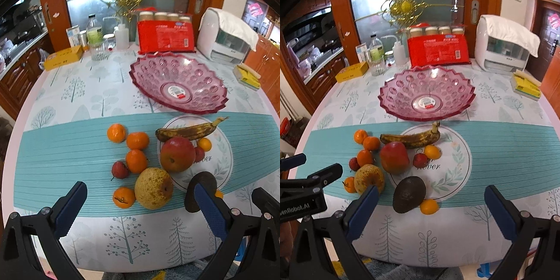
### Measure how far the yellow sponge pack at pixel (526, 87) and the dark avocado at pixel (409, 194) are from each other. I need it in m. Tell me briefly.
About 0.575 metres.

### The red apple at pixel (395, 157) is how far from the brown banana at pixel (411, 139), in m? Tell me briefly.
roughly 0.068 metres

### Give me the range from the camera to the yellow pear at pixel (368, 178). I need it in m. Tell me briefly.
Around 0.237 metres.

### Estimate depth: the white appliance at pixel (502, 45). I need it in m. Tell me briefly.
Looks like 0.382 metres.

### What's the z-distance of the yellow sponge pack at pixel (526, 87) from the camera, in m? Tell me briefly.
Its depth is about 0.378 metres.

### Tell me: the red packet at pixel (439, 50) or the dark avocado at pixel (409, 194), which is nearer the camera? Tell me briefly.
Closer: the dark avocado

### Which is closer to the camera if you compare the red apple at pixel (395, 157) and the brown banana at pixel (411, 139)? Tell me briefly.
The red apple.

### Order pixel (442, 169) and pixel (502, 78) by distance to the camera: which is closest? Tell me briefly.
Pixel (442, 169), it seems.

